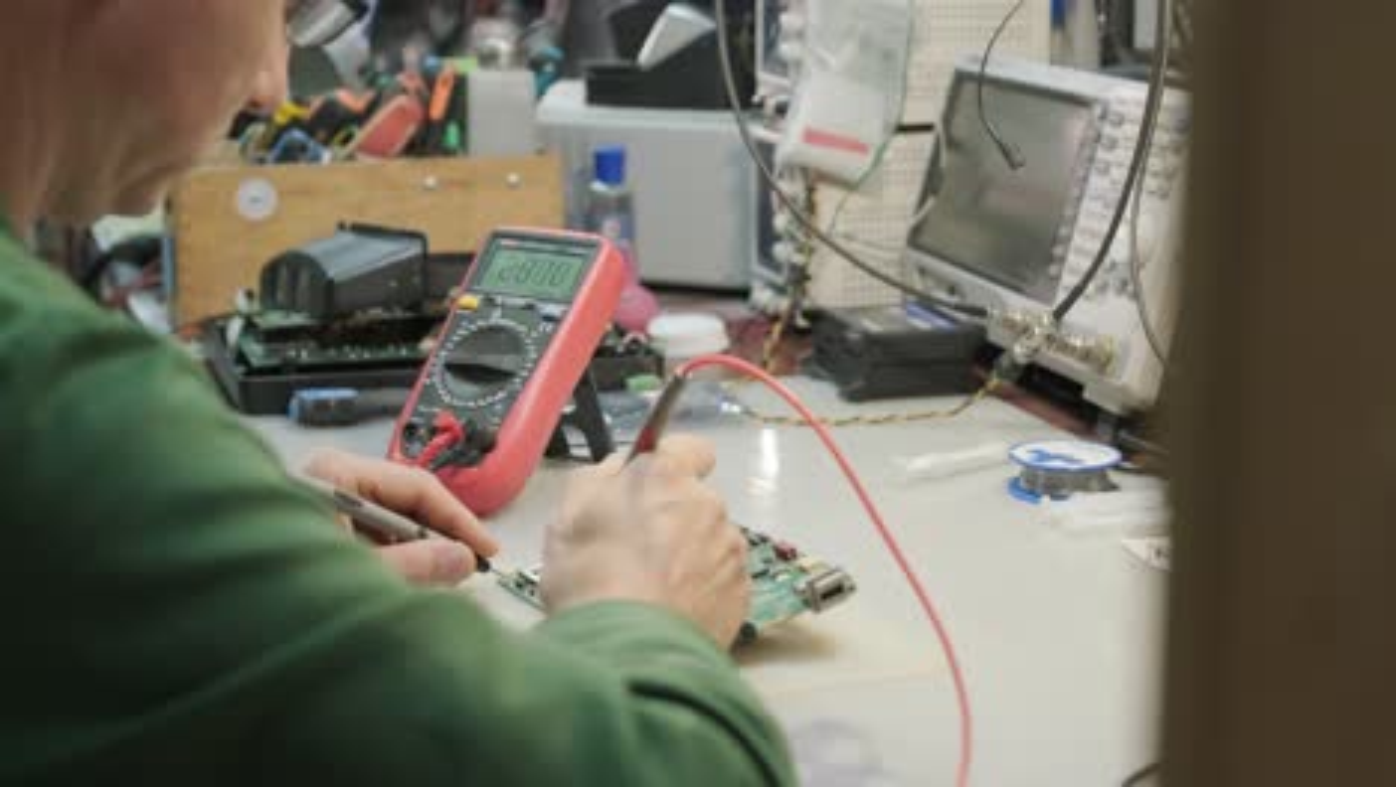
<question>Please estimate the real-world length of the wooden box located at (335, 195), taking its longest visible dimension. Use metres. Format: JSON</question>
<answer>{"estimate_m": 0.28}</answer>
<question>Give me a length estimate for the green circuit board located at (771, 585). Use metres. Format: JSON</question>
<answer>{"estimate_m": 0.18}</answer>
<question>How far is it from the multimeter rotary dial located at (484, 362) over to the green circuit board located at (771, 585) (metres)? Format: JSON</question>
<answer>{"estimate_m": 0.32}</answer>
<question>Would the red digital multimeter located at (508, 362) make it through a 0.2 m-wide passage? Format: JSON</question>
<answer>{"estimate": true}</answer>
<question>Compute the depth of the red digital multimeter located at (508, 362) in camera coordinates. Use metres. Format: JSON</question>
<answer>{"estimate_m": 1.78}</answer>
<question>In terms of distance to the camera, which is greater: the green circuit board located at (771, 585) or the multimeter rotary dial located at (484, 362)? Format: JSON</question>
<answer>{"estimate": "multimeter rotary dial"}</answer>
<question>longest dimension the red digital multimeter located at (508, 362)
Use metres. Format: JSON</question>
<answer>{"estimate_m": 0.17}</answer>
